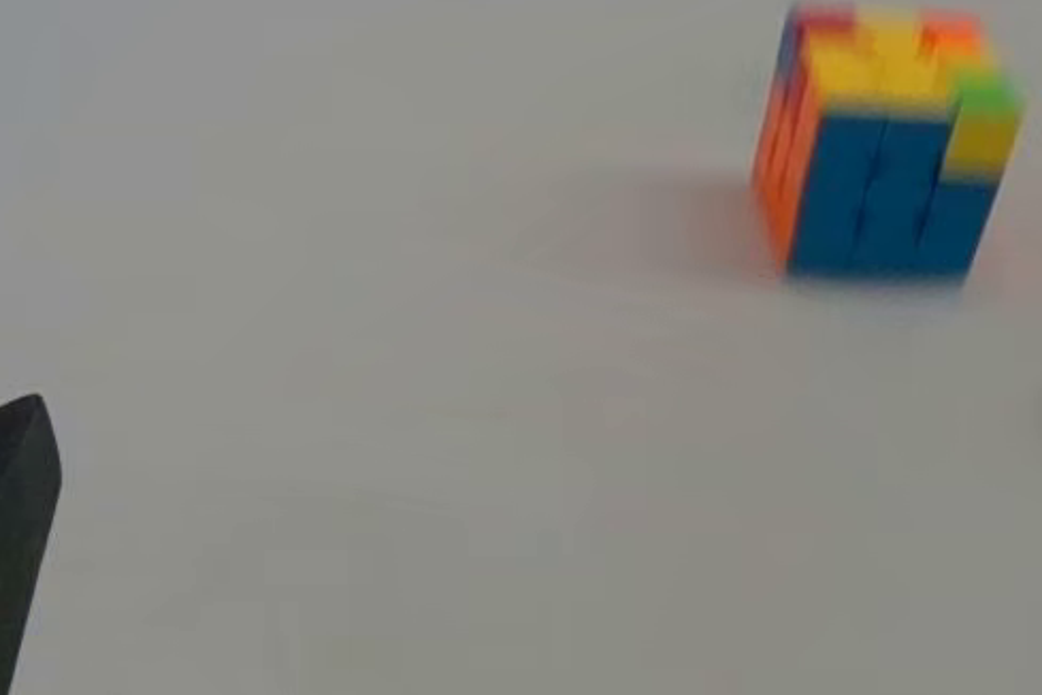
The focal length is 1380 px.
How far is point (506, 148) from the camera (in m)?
0.445
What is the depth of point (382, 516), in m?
0.319
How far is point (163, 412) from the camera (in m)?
0.341
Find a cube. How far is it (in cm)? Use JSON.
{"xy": [889, 116], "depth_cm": 36.4}
